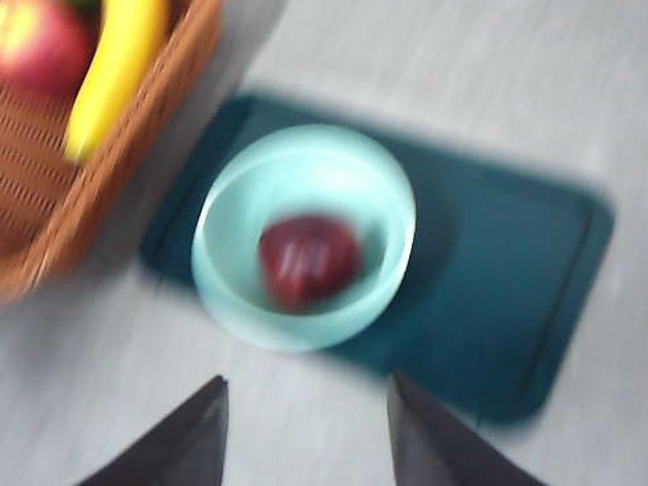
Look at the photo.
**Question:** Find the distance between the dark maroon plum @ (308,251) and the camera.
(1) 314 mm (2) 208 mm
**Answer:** 1

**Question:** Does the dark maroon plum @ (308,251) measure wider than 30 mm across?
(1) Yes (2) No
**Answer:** 1

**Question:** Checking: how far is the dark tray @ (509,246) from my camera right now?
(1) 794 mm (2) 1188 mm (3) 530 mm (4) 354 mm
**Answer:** 4

